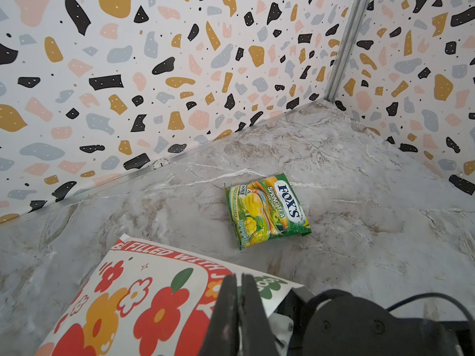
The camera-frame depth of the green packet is 0.457 m.
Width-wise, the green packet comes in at 0.141 m.
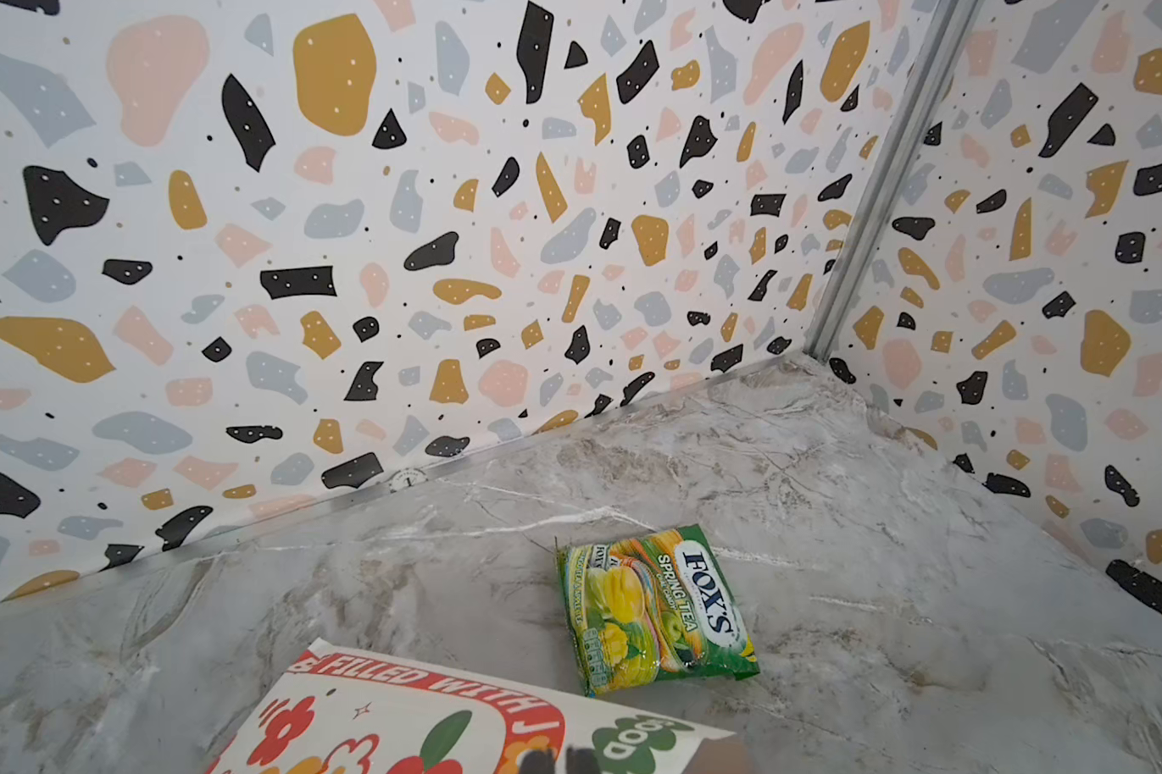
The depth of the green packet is 0.451 m.
